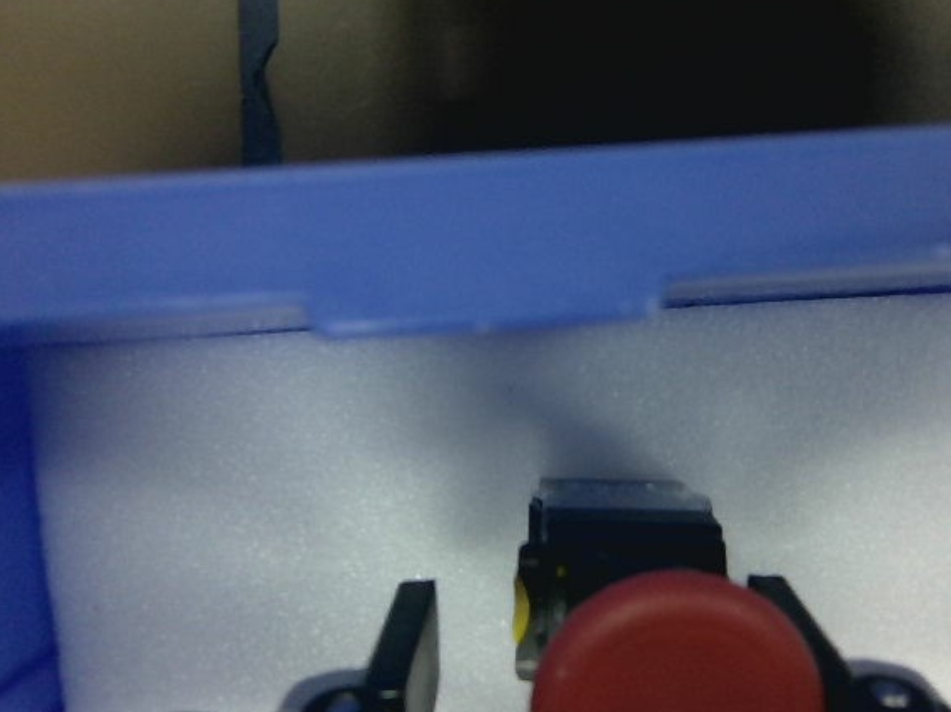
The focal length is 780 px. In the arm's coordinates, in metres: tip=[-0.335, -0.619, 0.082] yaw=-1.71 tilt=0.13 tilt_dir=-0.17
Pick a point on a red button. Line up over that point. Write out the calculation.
Red button: pixel (671, 652)
Going straight down, the gripper lands at: (589, 616)
Error right in the picture ≈ 0.010 m
Error up in the picture ≈ 0.007 m, after correcting for the viewing angle (in raw pixels, the point is below the landing spot)
Picture right, in the arm's axes = (cos(yaw), sin(yaw)) = (cos(-1.71), sin(-1.71)) = (-0.139, -0.990)
Picture up, in the arm's axes = (-sin(yaw), cos(yaw)) = (0.990, -0.139)
Move = error right × picture right + error up × picture up = 0.010 × (-0.139, -0.990) + 0.007 × (0.990, -0.139) = (0.006, -0.011) m
Goal = tip + move = (-0.335, -0.619) + (0.006, -0.011) = (-0.329, -0.630) m
Length of the move = √(0.006² + (-0.011)²) = 0.013 m
Lined up before moving (within 0.02 m)? 0.013 < 0.02, so yes
